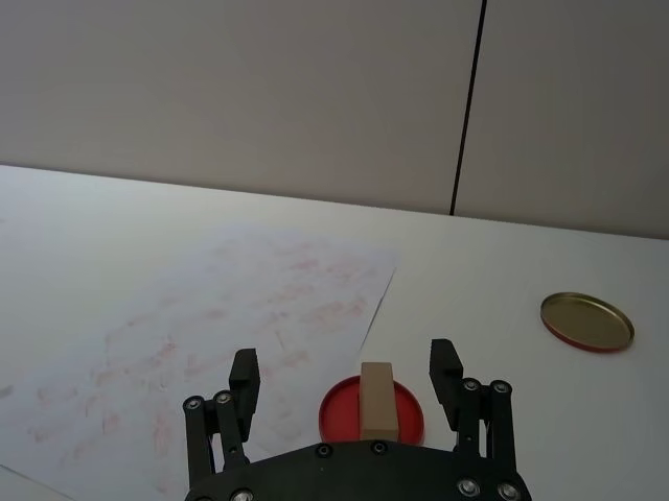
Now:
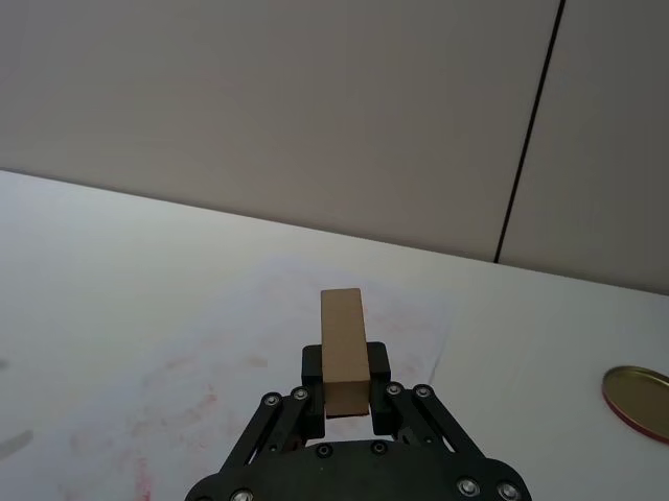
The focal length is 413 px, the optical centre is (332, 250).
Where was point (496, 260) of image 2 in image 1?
[451, 212]
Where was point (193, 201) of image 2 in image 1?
[154, 178]
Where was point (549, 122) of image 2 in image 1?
[484, 73]
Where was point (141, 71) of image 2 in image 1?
[88, 47]
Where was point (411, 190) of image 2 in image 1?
[362, 149]
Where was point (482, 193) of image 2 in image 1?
[429, 147]
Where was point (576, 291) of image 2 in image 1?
[521, 235]
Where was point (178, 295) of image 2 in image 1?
[139, 262]
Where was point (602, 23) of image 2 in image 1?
out of view
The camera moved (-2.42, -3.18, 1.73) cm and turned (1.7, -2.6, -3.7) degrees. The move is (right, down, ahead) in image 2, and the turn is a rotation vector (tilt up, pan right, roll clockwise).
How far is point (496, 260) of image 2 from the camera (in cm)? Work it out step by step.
Match in image 1: (451, 212)
Lens distortion: small
With the camera's turn undone = (451, 212) rotated by (-1.7, 2.6, 3.7) degrees = (473, 232)
Parallax in y = 232 - 260 = -28 px
Pixels from centre = 232 - 250 = -18 px
Depth = (focal length * move down - pixels from centre * move ahead) / parallax = (413 * (-3.18) - (-18) * 1.73) / (-28) = (-1313.34 - (-31.14)) / (-28) = -1282.2 / (-28) = 45.8 cm
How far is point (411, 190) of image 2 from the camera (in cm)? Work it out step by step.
Match in image 1: (362, 149)
Lens distortion: small
With the camera's turn undone = (362, 149) rotated by (-1.7, 2.6, 3.7) degrees = (387, 164)
Parallax in y = 164 - 190 = -26 px
Pixels from centre = 164 - 250 = -86 px
Depth = (focal length * move down - pixels from centre * move ahead) / parallax = (413 * (-3.18) - (-86) * 1.73) / (-26) = (-1313.34 - (-148.78)) / (-26) = -1164.56 / (-26) = 44.8 cm
